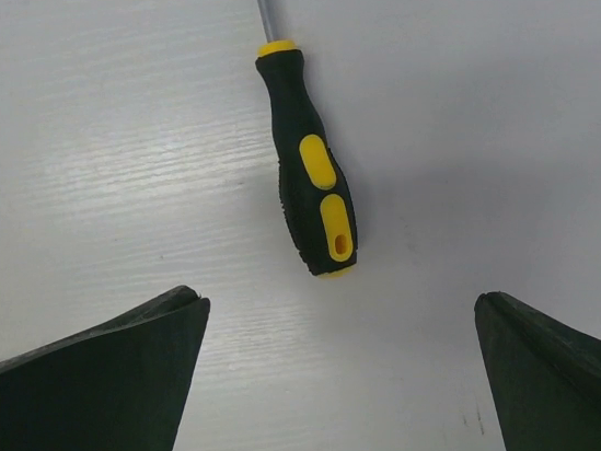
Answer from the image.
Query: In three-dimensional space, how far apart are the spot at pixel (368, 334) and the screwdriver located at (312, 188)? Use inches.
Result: About 3 inches
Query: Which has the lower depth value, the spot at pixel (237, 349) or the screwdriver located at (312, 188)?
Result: The screwdriver located at (312, 188)
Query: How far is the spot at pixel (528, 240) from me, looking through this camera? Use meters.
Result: About 0.22 meters
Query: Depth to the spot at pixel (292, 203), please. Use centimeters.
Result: About 20 centimeters
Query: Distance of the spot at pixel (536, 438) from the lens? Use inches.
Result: About 4 inches
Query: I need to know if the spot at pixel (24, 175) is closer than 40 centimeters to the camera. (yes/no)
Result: Yes
